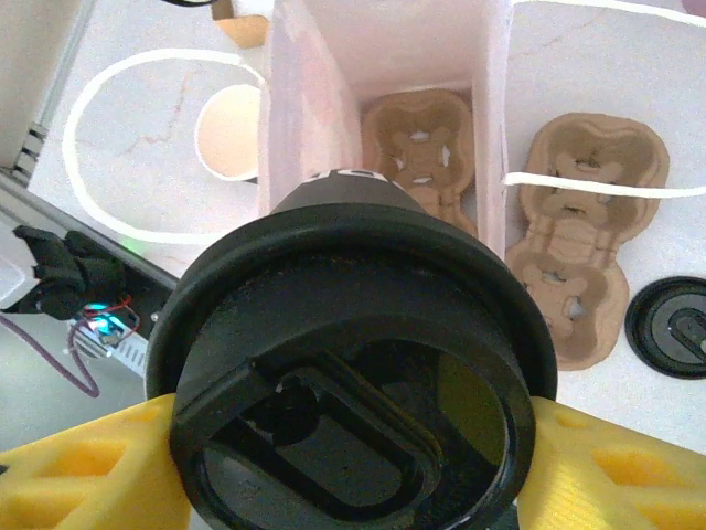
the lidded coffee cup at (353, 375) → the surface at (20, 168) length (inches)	31
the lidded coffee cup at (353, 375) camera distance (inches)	3
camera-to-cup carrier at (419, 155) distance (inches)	17
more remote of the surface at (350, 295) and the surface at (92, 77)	surface at (92, 77)
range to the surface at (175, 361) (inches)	4
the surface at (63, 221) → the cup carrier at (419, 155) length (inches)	20
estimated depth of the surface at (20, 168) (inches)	26
